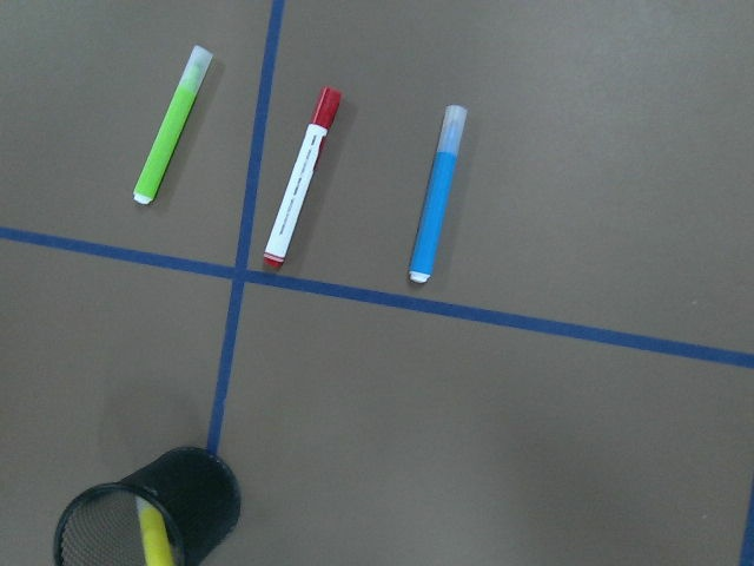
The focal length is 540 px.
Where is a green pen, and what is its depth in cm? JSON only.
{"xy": [194, 71], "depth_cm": 41.4}
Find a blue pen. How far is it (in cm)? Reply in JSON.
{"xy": [438, 191], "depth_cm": 38.1}
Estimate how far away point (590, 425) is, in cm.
37.7
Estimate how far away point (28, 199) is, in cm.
44.6
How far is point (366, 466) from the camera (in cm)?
40.4
